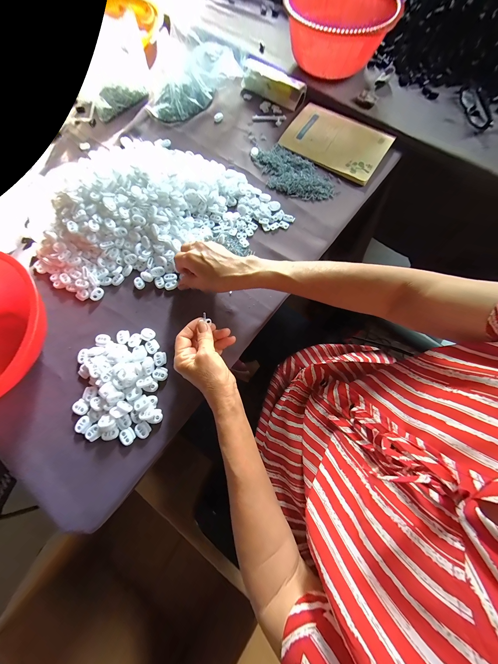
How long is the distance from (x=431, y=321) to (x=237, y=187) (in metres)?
0.395

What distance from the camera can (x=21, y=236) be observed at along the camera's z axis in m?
0.397

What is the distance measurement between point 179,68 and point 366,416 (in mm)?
815

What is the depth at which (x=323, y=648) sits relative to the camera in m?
0.160

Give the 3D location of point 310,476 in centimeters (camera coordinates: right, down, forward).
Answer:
(7.6, 17.9, 26.2)

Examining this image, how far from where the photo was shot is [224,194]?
1.355 ft

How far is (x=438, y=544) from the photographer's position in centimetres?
14.3

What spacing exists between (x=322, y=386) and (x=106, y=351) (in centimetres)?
33.7

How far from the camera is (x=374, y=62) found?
1.715ft

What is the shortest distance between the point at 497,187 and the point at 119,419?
2.552 ft

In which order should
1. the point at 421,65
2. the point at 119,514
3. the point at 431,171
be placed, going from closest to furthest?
the point at 431,171, the point at 421,65, the point at 119,514

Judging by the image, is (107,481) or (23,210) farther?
(23,210)

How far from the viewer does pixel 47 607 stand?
49.2 cm

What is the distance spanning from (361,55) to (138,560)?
4.839 ft

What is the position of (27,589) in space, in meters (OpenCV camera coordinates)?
(-0.517, 0.599, 0.493)

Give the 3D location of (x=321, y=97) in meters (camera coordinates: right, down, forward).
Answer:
(0.169, -0.546, 0.493)

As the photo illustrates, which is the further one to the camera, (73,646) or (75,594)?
(75,594)

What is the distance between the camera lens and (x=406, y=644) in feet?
0.422

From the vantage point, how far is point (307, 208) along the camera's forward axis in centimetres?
41.4

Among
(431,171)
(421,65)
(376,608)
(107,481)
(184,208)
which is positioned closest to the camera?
(376,608)

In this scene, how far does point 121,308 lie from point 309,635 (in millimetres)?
428

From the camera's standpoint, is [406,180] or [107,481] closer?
[107,481]

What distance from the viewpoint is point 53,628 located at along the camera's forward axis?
47.3 cm
